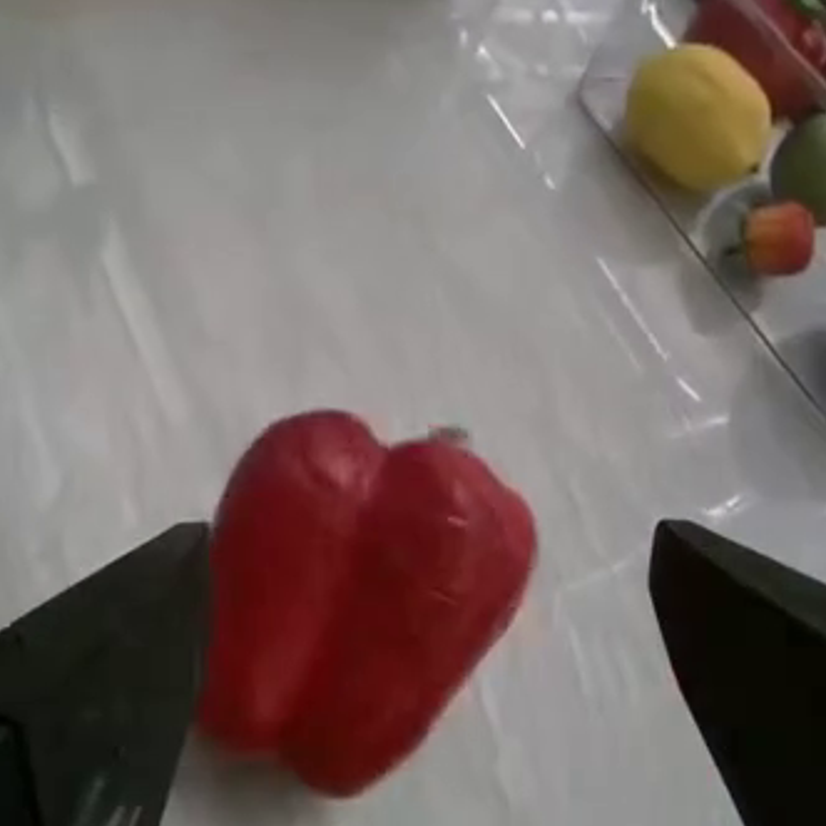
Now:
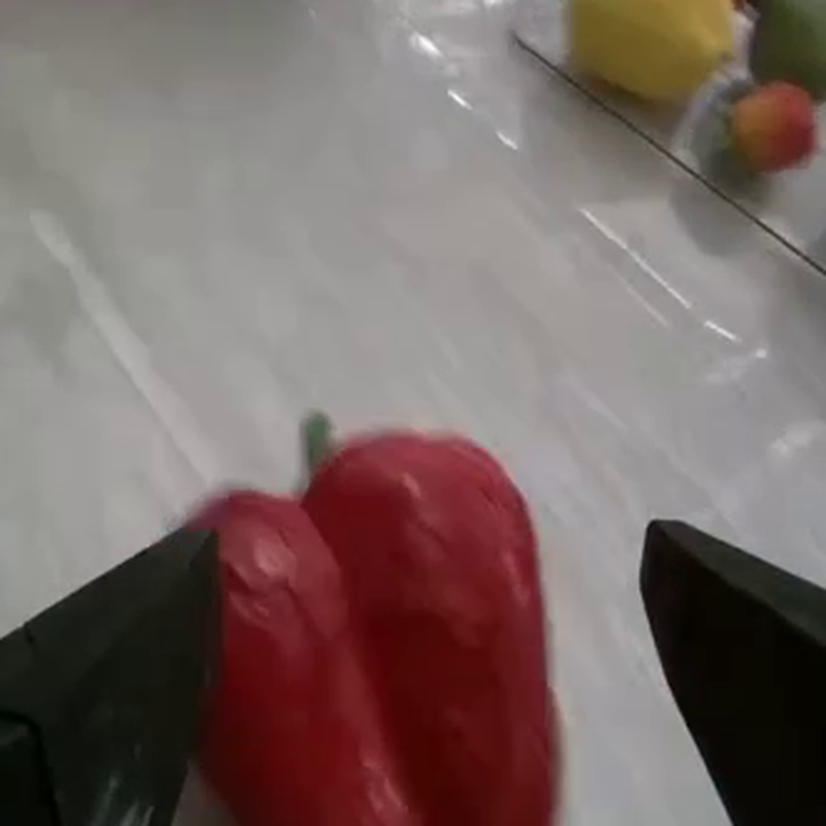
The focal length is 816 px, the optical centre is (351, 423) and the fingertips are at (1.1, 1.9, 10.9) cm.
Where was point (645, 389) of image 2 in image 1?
[618, 428]
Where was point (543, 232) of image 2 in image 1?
[560, 274]
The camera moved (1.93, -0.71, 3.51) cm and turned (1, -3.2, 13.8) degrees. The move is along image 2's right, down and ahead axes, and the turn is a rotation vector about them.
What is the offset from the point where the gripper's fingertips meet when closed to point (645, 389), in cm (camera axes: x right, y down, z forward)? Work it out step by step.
In image 1: (618, 428)
Lens distortion: small
With the camera's turn undone = (618, 428) rotated by (-1, 3.2, -13.8) degrees = (664, 372)
Disparity in x = 664 − 645 = 19 px
Pixels from centre = 664 − 351 = 313 px
Depth = (focal length × move right − pixels from centre × move ahead) / disparity = (816 × 1.93 − 313 × 3.51) / 19 = (1574.88 − 1098.63) / 19 = 476.25 / 19 = 25.1 cm
Right of the camera = (x − centre x) × depth / focal length = (645 − 351) × 25.1 / 816 = 9.0 cm
Down from the camera = (y − centre y) × depth / focal length = (389 − 423) × 25.1 / 816 = -1.0 cm
From the fingertips = (right, down, depth) − fingertips = (9.0, -1.0, 25.1) − (1.1, 1.9, 10.9) = (7.9, -2.9, 14.2) cm
Is that point where the fingertips would close? no
